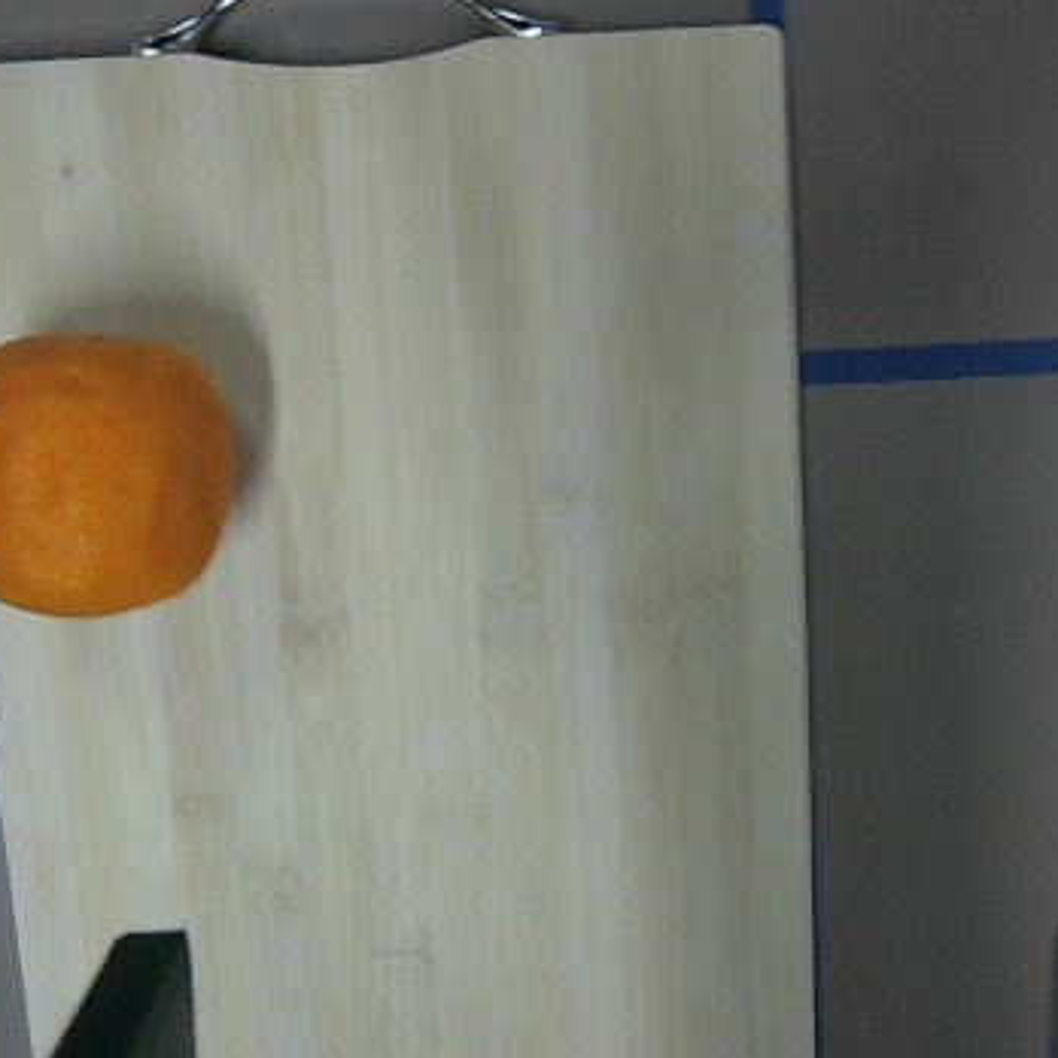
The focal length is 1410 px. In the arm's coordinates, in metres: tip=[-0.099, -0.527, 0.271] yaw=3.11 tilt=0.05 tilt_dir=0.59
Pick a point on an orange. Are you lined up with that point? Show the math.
Orange: pixel (83, 445)
Going straight down, the gripper lands at: (585, 536)
Error right in the picture ≈ -0.119 m
Error up in the picture ≈ 0.037 m
Picture right, in the arm's axes = (cos(yaw), sin(yaw)) = (cos(3.11), sin(3.11)) = (-1.000, 0.032)
Picture up, in the arm's axes = (-sin(yaw), cos(yaw)) = (-0.032, -1.000)
Move = error right × picture right + error up × picture up = -0.119 × (-1.000, 0.032) + 0.037 × (-0.032, -1.000) = (0.118, -0.041) m
Target = tip + move = (-0.099, -0.527) + (0.118, -0.041) = (0.019, -0.568) m
Length of the move = √(0.118² + (-0.041)²) = 0.125 m
Lined up (within 0.02 m)? 0.125 ≥ 0.02, so no
